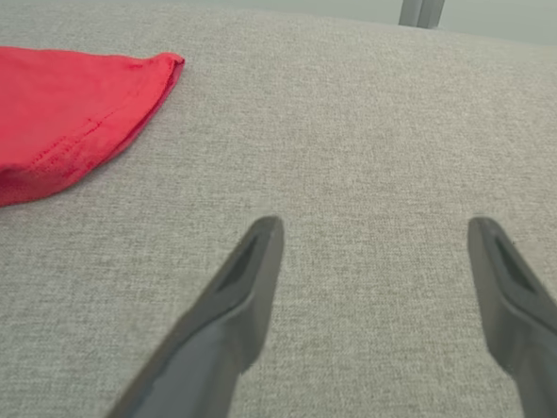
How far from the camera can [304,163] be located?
0.740 feet

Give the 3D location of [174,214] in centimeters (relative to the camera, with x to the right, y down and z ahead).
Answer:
(-4.2, 0.2, 20.1)

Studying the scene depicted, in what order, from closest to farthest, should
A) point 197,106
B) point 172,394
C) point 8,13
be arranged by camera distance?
point 172,394
point 197,106
point 8,13

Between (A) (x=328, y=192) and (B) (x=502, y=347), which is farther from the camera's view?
(A) (x=328, y=192)

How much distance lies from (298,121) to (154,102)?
0.073 m

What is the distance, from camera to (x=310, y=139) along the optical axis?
23.9 cm

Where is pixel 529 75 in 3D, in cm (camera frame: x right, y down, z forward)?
(18.9, -10.2, 32.1)

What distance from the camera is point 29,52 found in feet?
0.906

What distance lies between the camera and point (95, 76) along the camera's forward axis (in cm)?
26.4

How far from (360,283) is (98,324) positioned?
9.4 cm

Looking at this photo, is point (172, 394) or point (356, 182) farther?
point (356, 182)

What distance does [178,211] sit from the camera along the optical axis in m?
0.202

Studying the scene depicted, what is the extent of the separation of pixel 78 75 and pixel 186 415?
0.780 feet

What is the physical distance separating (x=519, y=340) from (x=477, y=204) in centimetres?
15.0

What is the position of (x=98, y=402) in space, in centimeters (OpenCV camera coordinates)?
(-5.4, 5.9, 15.1)

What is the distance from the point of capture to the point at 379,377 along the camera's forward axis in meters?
0.155

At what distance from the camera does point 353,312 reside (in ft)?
0.561

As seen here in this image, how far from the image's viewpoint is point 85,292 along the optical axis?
17.6cm

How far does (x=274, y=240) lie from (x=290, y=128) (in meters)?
0.151

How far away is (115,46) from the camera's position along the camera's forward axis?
0.300 metres

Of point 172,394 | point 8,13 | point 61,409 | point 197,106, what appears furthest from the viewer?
point 8,13

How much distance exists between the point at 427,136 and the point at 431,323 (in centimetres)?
11.8

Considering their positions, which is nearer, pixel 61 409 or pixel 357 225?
pixel 61 409
